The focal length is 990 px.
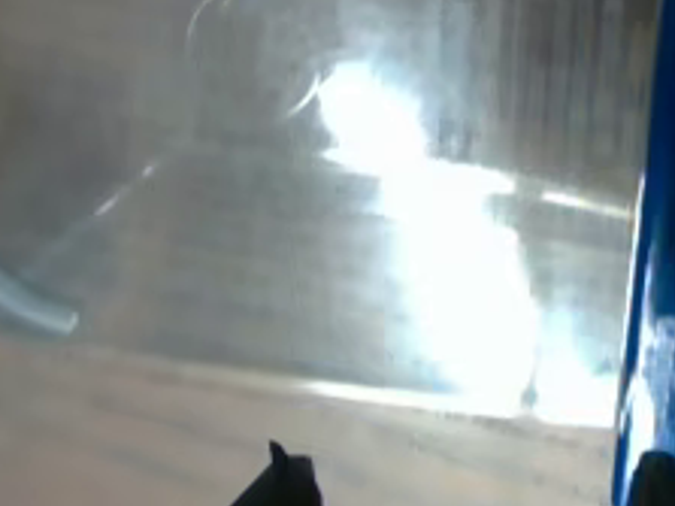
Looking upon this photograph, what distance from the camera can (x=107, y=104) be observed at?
0.154 m

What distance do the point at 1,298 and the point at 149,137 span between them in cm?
4.3

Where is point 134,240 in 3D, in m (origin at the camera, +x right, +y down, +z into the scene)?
(-0.031, -0.002, 0.162)

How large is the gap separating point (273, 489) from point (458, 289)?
0.068 meters

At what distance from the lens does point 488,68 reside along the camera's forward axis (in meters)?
0.134

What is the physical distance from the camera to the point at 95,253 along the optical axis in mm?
166

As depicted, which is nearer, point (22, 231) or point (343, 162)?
point (343, 162)

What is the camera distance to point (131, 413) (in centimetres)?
17.7

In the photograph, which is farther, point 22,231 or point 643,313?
point 22,231

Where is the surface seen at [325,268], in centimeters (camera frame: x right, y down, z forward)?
(-0.1, 0.2, 15.5)

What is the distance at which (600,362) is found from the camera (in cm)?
14.7

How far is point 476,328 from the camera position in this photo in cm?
15.1

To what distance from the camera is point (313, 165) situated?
0.148 m

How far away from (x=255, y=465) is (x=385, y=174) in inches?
2.34

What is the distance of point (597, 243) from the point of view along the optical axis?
14.0cm

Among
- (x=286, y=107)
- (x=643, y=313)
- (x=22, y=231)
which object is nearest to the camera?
(x=643, y=313)

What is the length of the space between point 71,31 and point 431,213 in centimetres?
6.0

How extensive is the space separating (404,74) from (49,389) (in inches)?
3.42

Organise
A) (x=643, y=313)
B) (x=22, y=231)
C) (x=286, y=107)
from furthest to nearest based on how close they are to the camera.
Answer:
(x=22, y=231)
(x=286, y=107)
(x=643, y=313)

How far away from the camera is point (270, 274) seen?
158 millimetres

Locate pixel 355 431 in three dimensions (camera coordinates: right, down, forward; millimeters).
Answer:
(4, 29, 166)

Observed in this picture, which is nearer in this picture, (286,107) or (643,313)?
(643,313)
